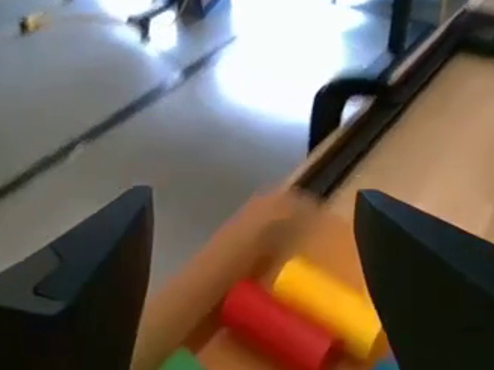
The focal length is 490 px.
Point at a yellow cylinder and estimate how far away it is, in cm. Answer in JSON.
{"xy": [328, 301], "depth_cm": 26.2}
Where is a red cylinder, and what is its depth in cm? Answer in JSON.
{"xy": [277, 325], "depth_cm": 25.4}
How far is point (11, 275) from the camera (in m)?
0.07
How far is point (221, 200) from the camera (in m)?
1.61
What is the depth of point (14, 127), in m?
2.07
